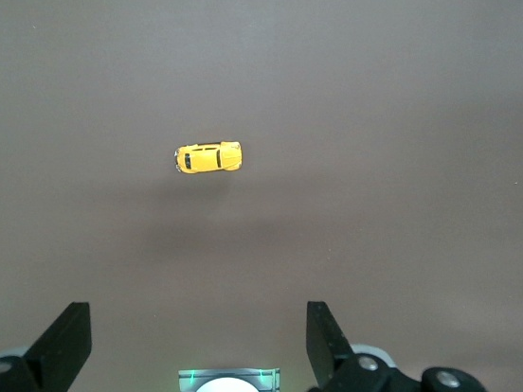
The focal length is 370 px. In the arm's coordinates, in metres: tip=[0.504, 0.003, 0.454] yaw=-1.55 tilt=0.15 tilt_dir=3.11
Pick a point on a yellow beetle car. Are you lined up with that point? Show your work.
Yellow beetle car: pixel (221, 155)
Going straight down, the gripper lands at: (218, 141)
Gap right in the image ≈ 0.005 m
Gap up in the image ≈ -0.018 m
Image right, in the arm's axes = (cos(yaw), sin(yaw)) = (cos(-1.55), sin(-1.55)) = (0.021, -1.000)
Image up, in the arm's axes = (-sin(yaw), cos(yaw)) = (1.000, 0.021)
Move = gap right × image right + gap up × image up = 0.005 × (0.021, -1.000) + (-0.018) × (1.000, 0.021) = (-0.018, -0.005) m
Target = tip + move = (0.504, 0.003) + (-0.018, -0.005) = (0.486, -0.002) m
Distance to move = √((-0.018)² + (-0.005)²) = 0.019 m
Lined up (within 0.02 m)? 0.019 < 0.02, so yes
